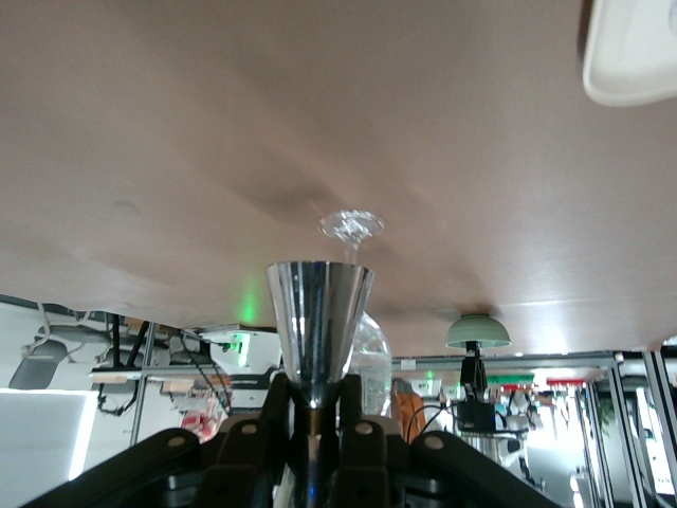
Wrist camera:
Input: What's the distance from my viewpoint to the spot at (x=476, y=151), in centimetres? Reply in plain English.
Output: The camera is separated from the spot at (x=476, y=151) by 31 cm.
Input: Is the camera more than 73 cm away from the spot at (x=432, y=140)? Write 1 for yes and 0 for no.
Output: 0
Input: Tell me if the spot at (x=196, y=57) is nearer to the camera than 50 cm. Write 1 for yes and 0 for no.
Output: 1
